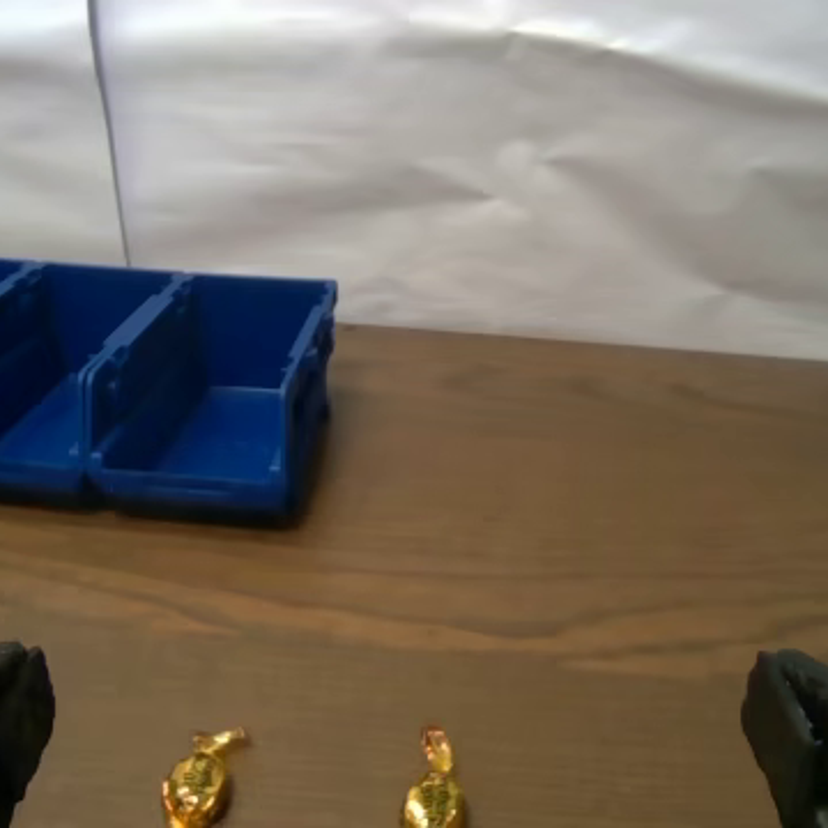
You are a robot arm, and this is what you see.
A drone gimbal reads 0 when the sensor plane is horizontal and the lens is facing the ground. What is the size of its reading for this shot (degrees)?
60

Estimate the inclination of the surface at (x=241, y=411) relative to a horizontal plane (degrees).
1

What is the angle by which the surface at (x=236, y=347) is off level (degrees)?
83

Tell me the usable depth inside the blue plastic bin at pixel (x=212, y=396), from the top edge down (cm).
8

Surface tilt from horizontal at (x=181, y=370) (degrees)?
88

